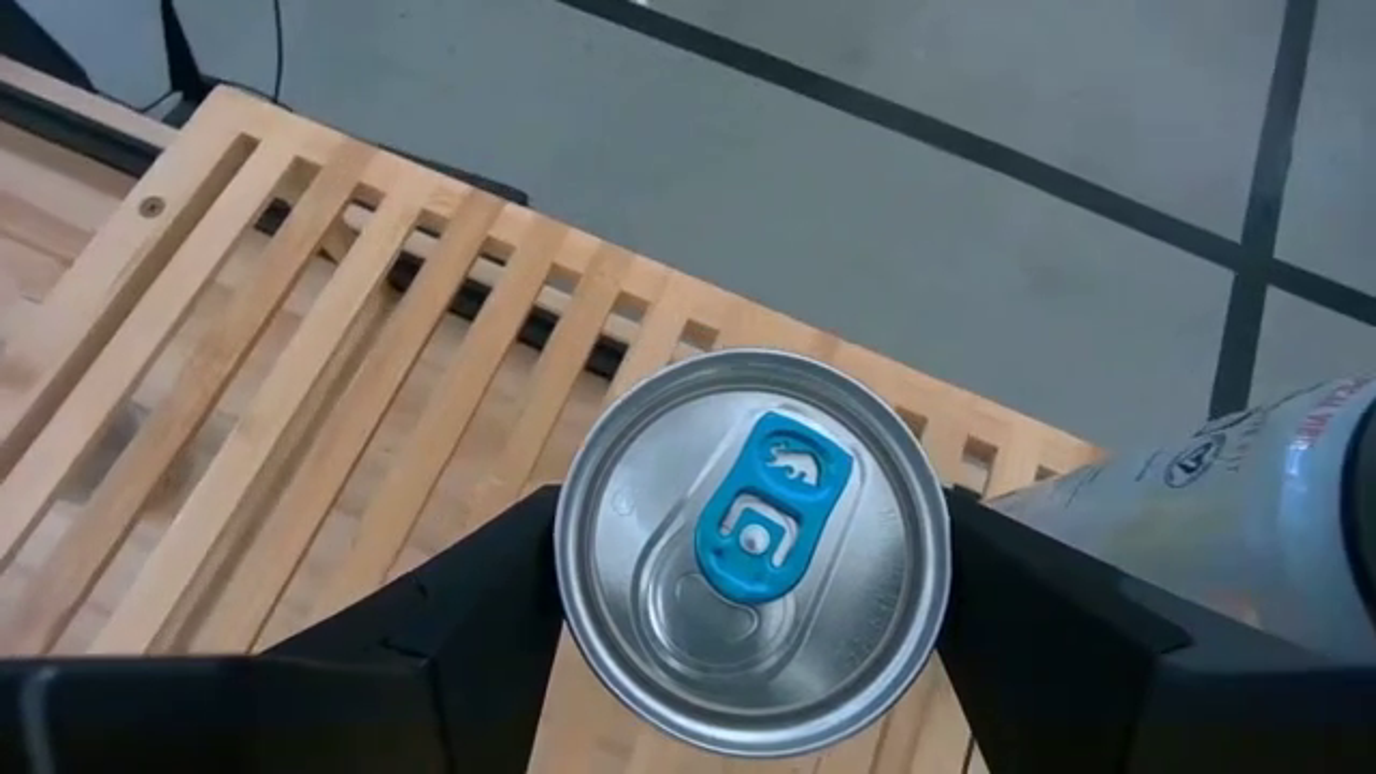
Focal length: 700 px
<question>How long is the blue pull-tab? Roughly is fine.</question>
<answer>25mm</answer>
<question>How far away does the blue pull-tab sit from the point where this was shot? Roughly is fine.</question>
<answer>92mm</answer>
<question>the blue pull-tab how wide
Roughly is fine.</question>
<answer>15mm</answer>
